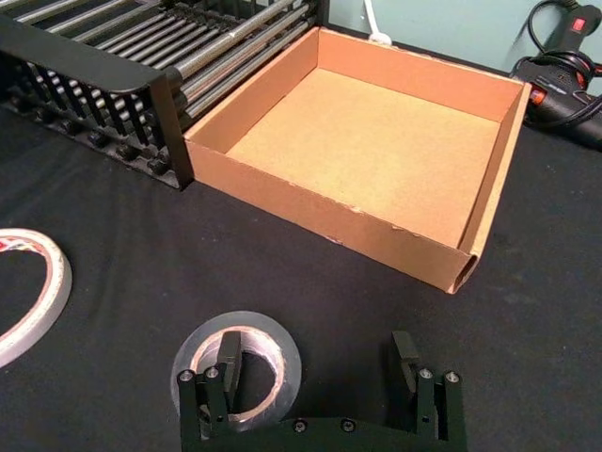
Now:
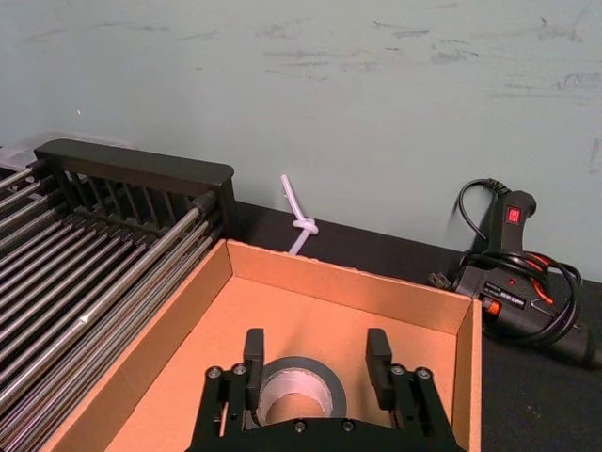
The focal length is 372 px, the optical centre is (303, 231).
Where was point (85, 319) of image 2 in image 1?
[233, 36]
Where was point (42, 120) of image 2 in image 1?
out of view
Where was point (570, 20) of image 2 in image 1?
out of view
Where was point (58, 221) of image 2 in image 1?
[162, 13]
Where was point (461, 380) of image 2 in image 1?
[502, 134]
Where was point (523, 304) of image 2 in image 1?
[565, 94]
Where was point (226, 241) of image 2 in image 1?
[319, 29]
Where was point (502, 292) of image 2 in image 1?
[550, 83]
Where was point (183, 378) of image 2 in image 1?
[284, 121]
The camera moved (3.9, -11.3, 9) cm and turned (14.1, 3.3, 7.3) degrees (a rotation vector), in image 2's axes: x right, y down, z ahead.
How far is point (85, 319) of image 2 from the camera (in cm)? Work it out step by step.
Same point in image 1: (233, 36)
Lens distortion: small
Corrected for the turn = (233, 36) rotated by (-14.1, -3.3, -7.3) degrees = (201, 150)
Parallax in y = 150 − 319 = -169 px
Pixels from centre = 150 − 231 = -81 px
Depth = (focal length × move down − pixels from centre × move ahead) ÷ parallax = (372 × (-11.3) − (-81) × 9) ÷ (-169) = (-4203.6 − (-729)) ÷ (-169) = -3474.6 ÷ (-169) = 20.6 cm
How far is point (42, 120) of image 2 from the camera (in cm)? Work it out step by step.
Same point in image 1: out of view, so can't triangulate
Depth ≈ 51.0 cm
